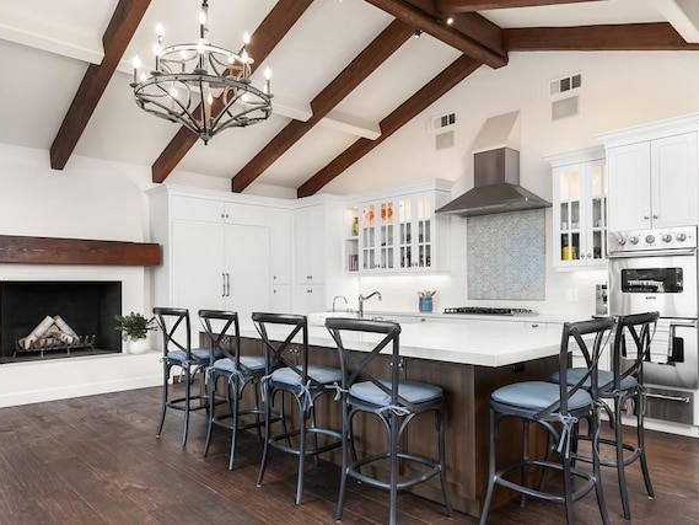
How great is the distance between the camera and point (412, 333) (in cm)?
334

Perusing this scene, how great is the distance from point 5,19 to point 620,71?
18.0 feet

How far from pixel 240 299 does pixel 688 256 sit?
5.16m

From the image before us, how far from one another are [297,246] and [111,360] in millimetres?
2862

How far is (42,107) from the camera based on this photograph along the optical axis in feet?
18.4

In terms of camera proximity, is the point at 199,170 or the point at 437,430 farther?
the point at 199,170

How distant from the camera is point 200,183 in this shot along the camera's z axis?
747 cm

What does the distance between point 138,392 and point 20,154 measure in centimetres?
297

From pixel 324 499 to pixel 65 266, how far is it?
464cm

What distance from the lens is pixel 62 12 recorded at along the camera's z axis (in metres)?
4.55

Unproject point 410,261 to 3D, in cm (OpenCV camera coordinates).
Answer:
(76, -2, 661)

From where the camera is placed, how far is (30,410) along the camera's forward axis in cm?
530

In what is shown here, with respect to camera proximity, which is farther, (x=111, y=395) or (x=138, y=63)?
(x=111, y=395)

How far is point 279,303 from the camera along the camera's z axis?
7636mm

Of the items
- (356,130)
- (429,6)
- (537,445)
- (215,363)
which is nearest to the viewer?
(537,445)

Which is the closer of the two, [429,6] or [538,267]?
[429,6]

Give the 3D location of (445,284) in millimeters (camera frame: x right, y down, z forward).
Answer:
(1188, 274, 6598)

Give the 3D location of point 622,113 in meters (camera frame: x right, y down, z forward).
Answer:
(2.65, -1.44, 5.12)

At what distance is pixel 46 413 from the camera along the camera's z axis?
16.8ft

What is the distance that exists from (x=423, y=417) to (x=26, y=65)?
486 cm

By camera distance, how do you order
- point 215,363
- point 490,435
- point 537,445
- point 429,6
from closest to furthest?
1. point 490,435
2. point 537,445
3. point 215,363
4. point 429,6

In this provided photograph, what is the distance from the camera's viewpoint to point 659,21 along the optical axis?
4554mm

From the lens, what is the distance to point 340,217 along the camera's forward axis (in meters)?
7.51
